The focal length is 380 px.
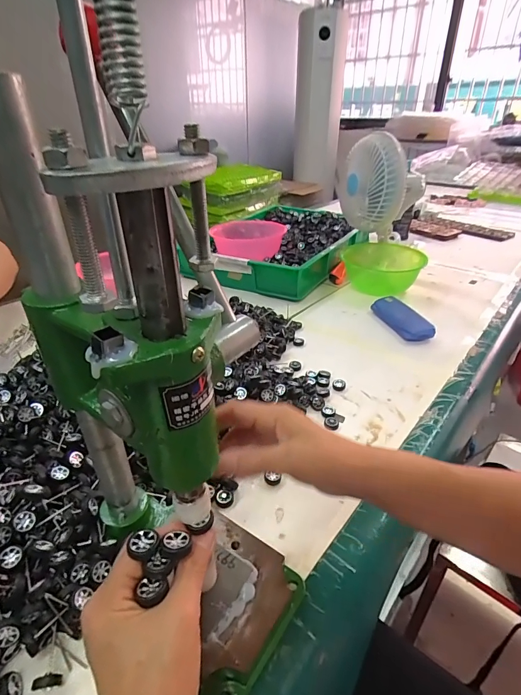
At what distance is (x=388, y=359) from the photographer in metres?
0.652

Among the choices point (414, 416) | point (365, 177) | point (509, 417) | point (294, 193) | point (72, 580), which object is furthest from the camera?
point (294, 193)

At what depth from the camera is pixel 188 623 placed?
0.220 meters

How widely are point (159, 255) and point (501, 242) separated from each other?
137.0 cm

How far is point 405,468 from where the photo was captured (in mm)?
307

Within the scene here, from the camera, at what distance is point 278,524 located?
0.399 metres

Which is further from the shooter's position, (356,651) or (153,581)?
(356,651)

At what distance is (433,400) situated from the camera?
1.848 feet

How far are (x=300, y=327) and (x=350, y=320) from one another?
11.3 centimetres

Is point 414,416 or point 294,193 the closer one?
point 414,416

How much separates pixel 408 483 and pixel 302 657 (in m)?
0.162

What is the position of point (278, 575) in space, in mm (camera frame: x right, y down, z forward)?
(15, 196, 328)

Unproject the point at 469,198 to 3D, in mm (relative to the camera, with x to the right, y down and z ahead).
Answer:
(960, -683, 1745)

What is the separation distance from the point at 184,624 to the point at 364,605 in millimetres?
203

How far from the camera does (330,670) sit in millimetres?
315

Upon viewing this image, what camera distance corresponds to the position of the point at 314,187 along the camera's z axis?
102.44 inches

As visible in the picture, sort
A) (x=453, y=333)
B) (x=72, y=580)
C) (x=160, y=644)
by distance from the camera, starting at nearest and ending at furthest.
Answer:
(x=160, y=644), (x=72, y=580), (x=453, y=333)

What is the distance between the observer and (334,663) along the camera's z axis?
31.9 centimetres

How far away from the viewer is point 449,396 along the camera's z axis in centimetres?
57.1

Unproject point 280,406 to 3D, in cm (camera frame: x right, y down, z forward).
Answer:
(1.8, 5.1, 32.6)

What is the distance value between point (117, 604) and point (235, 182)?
86.22 inches

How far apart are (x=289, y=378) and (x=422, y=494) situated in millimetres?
306

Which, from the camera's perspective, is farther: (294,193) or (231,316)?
(294,193)
